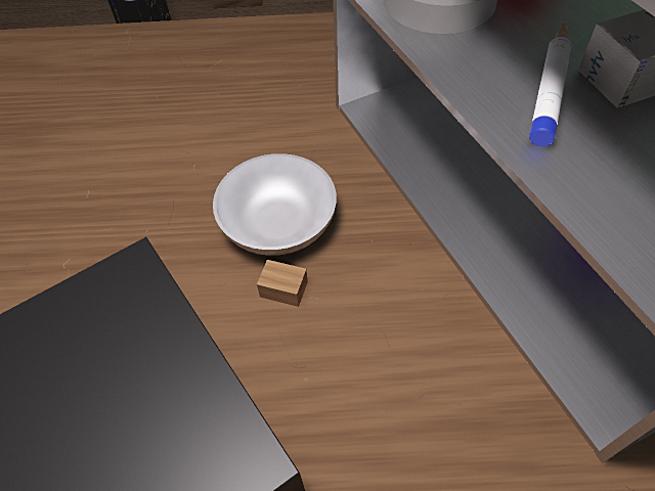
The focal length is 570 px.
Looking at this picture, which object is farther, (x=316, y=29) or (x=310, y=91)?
(x=316, y=29)

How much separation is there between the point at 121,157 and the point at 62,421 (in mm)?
303

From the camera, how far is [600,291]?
1.538ft

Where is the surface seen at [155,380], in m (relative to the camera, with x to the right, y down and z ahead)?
(-0.114, 0.089, 0.376)

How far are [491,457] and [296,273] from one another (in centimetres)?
20.3

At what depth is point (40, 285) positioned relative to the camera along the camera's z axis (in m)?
0.497

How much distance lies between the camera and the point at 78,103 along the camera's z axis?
2.073 feet

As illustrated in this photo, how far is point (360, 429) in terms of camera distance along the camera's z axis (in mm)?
418

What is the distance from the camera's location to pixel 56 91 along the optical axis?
2.116 ft

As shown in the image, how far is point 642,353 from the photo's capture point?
17.20 inches

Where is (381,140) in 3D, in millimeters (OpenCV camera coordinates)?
(54, -106, 575)

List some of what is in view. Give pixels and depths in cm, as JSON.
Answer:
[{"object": "block", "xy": [282, 282], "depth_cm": 46.7}, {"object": "marker", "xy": [551, 89], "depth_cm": 38.0}, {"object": "bowl", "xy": [274, 204], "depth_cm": 53.6}]

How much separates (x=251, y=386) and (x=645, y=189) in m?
0.305

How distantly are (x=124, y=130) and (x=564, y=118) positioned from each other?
0.438m

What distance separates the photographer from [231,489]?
33.6 cm

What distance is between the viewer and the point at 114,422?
0.361 meters

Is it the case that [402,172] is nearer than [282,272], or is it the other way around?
[282,272]

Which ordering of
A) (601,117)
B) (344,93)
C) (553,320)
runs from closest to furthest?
(601,117)
(553,320)
(344,93)
